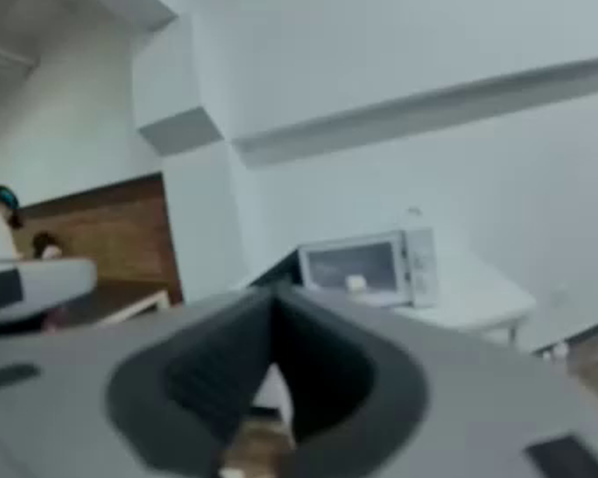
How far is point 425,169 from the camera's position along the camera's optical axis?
1139 millimetres

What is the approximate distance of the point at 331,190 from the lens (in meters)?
1.26

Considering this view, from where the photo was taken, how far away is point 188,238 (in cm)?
128.2

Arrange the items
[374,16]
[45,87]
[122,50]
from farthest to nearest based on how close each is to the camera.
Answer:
[45,87]
[122,50]
[374,16]

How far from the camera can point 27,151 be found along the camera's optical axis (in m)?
1.69

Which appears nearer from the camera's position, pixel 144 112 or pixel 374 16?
pixel 374 16

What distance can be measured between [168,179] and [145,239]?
577 millimetres

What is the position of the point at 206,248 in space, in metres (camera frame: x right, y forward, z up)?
(-0.445, 1.268, -0.060)

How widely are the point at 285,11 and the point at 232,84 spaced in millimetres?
444

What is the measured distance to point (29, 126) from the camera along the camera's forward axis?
5.402 ft

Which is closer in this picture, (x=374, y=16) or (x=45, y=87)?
(x=374, y=16)

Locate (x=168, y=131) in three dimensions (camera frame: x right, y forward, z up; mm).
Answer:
(-615, 1088, 480)

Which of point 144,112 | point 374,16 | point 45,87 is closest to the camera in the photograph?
point 374,16

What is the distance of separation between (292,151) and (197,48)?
0.68 m

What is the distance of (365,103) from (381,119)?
19.8cm

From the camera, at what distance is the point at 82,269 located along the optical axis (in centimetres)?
14.7

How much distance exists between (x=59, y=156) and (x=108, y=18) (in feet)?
3.87

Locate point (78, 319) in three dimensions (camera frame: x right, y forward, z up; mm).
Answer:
(-1109, 1164, -493)

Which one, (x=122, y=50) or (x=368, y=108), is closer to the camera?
(x=368, y=108)

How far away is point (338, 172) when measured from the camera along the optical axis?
1235 millimetres

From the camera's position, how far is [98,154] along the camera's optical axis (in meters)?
1.43

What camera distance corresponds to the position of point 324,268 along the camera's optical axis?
0.99 meters

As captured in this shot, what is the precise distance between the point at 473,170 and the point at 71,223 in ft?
9.12
